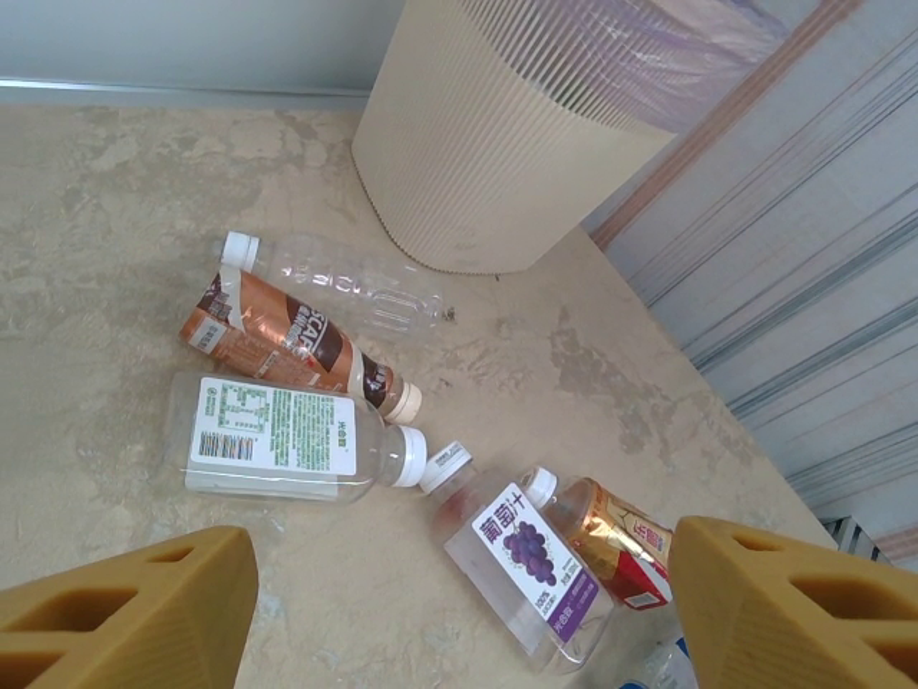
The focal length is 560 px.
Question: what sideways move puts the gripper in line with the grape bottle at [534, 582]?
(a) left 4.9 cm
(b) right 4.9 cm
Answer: b

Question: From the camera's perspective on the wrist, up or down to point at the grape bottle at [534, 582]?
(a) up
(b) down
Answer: b

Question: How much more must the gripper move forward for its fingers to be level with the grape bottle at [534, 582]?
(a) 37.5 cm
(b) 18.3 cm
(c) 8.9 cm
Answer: b

